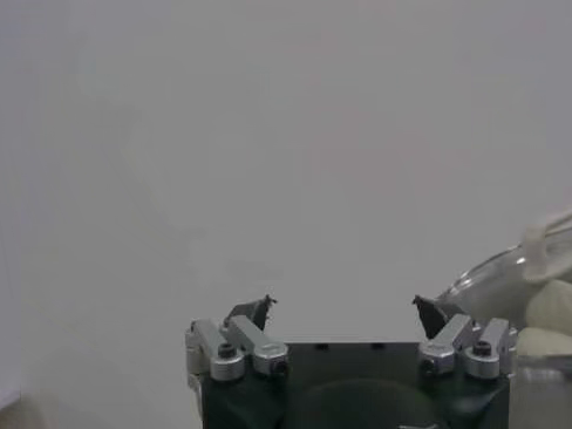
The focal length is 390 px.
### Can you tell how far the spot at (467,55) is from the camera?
58.5 cm

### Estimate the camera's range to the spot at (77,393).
67.6 cm

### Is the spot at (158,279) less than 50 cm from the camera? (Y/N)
N

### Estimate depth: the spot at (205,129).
64.2 cm

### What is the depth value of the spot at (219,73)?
63.4 cm

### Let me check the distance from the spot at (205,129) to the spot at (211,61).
10.9 cm

